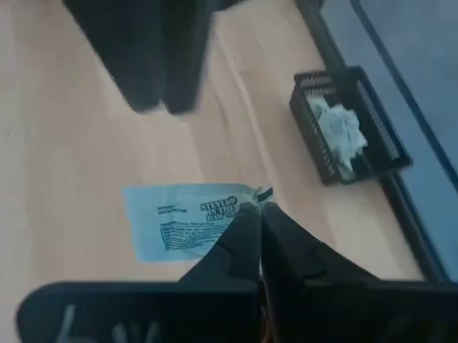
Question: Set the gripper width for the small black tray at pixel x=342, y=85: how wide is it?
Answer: 11.5 cm

